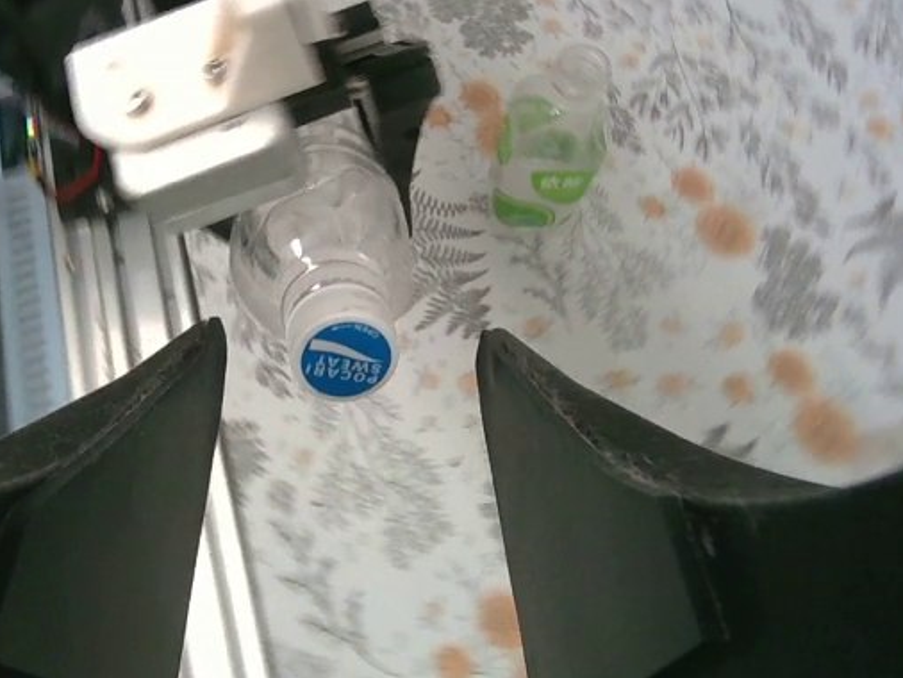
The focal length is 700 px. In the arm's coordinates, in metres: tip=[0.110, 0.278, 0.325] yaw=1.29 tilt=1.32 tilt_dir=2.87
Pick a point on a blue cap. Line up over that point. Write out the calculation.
Blue cap: pixel (343, 354)
Where the gripper would land: (353, 393)
Error right in the picture ≈ -0.002 m
Error up in the picture ≈ 0.009 m
Picture right, in the arm's axes = (cos(yaw), sin(yaw)) = (cos(1.29), sin(1.29)) = (0.277, 0.961)
Picture up, in the arm's axes = (-sin(yaw), cos(yaw)) = (-0.961, 0.277)
Move = error right × picture right + error up × picture up = -0.002 × (0.277, 0.961) + 0.009 × (-0.961, 0.277) = (-0.009, 0.001) m
Target = tip + move = (0.110, 0.278) + (-0.009, 0.001) = (0.101, 0.279) m
Distance to move = √((-0.009)² + 0.001²) = 0.009 m
Lined up before the move (within 0.02 m)? 0.009 < 0.02, so yes
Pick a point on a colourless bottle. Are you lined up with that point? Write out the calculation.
Colourless bottle: pixel (320, 247)
Where the gripper would land: (353, 393)
Error right in the picture ≈ -0.010 m
Error up in the picture ≈ 0.043 m
Picture right, in the arm's axes = (cos(yaw), sin(yaw)) = (cos(1.29), sin(1.29)) = (0.277, 0.961)
Picture up, in the arm's axes = (-sin(yaw), cos(yaw)) = (-0.961, 0.277)
Move = error right × picture right + error up × picture up = -0.010 × (0.277, 0.961) + 0.043 × (-0.961, 0.277) = (-0.044, 0.002) m
Target = tip + move = (0.110, 0.278) + (-0.044, 0.002) = (0.066, 0.280) m
Distance to move = √((-0.044)² + 0.002²) = 0.044 m
Lined up (within 0.02 m)? 0.044 ≥ 0.02, so no
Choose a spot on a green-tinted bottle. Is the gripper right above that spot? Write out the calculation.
Green-tinted bottle: pixel (546, 165)
Where the gripper would land: (353, 393)
Error right in the picture ≈ 0.110 m
Error up in the picture ≈ 0.181 m
Picture right, in the arm's axes = (cos(yaw), sin(yaw)) = (cos(1.29), sin(1.29)) = (0.277, 0.961)
Picture up, in the arm's axes = (-sin(yaw), cos(yaw)) = (-0.961, 0.277)
Move = error right × picture right + error up × picture up = 0.110 × (0.277, 0.961) + 0.181 × (-0.961, 0.277) = (-0.143, 0.156) m
Target = tip + move = (0.110, 0.278) + (-0.143, 0.156) = (-0.033, 0.434) m
Distance to move = √((-0.143)² + 0.156²) = 0.212 m
Lined up (within 0.02 m)? 0.212 ≥ 0.02, so no
